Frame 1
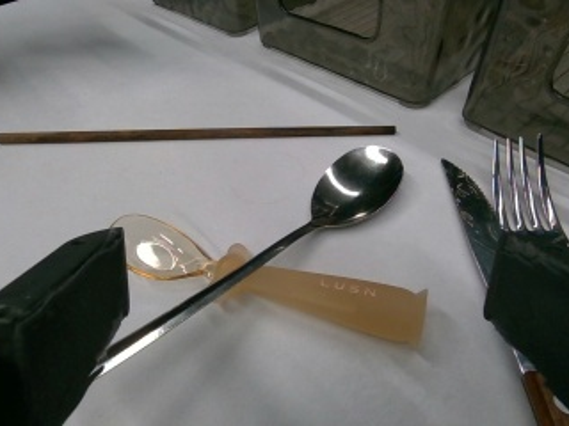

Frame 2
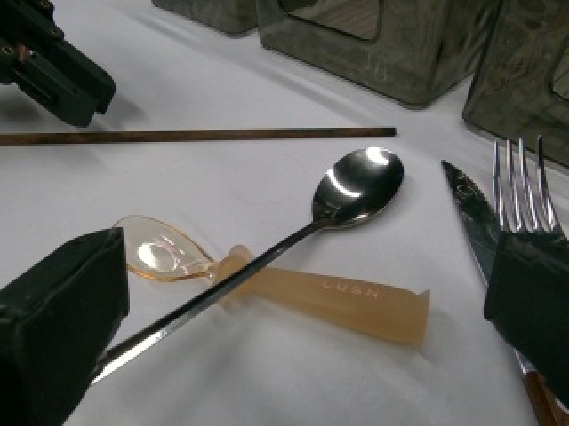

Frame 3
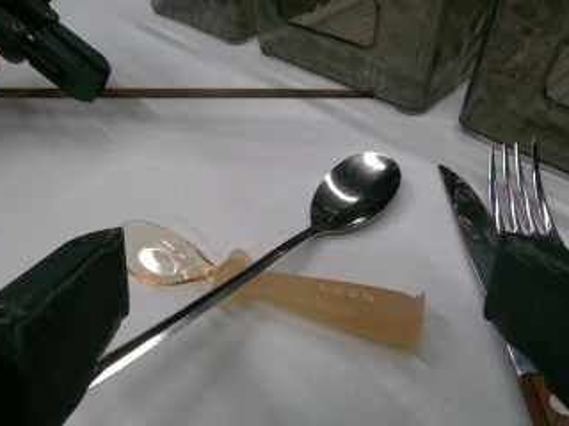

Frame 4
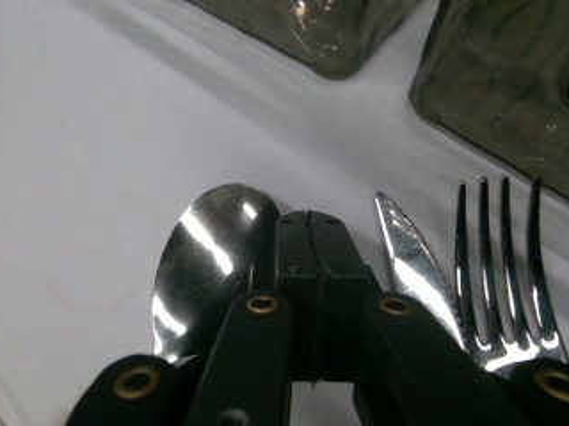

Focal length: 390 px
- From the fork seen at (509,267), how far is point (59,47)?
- 18.4 centimetres
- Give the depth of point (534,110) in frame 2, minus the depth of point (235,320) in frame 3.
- 3.0 centimetres
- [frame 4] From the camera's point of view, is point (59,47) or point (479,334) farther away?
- Point (59,47)
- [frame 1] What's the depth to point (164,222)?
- 18.2 centimetres
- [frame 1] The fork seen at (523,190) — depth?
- 17.6 centimetres
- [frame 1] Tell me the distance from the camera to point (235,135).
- 22.4 centimetres
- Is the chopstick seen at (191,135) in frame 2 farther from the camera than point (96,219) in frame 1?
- Yes
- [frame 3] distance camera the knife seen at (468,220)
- 17.1 centimetres
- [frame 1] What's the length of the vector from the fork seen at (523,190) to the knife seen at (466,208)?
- 2.8 centimetres
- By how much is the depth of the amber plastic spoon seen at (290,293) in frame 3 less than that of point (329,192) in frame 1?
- 3.4 centimetres
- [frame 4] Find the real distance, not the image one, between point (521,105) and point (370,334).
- 7.5 centimetres
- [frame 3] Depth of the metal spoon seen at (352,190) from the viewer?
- 18.2 centimetres
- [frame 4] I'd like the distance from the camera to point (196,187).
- 12.6 centimetres
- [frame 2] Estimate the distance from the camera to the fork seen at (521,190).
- 17.7 centimetres
